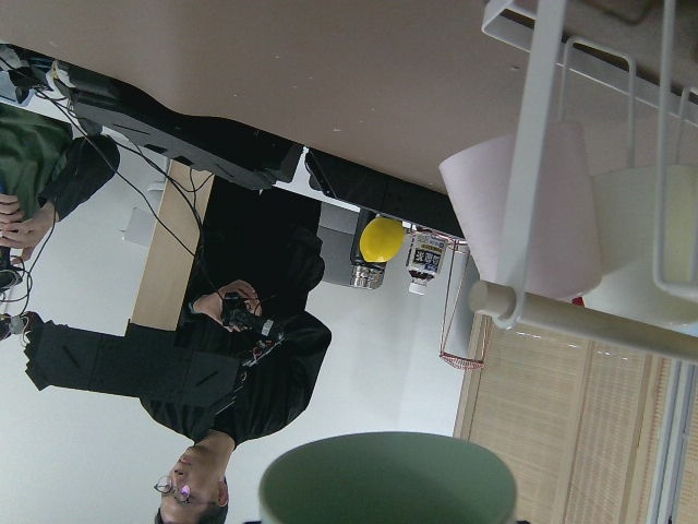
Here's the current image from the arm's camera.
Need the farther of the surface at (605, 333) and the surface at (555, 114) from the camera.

The surface at (555, 114)

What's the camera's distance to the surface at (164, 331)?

110.0 cm

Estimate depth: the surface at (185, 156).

66.0 cm

